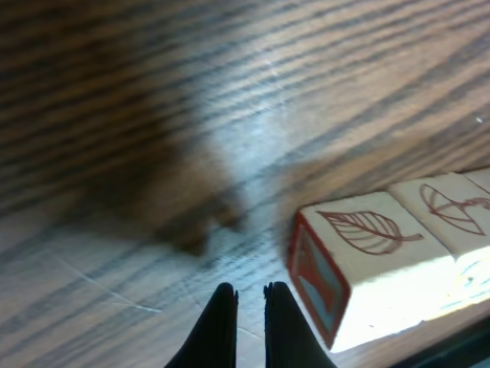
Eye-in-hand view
> Figure out whether the small wooden block at (370, 264) lies left or right of the hand.
right
> How far from the camera would you say the small wooden block at (370, 264) is? (in cm)
8.3
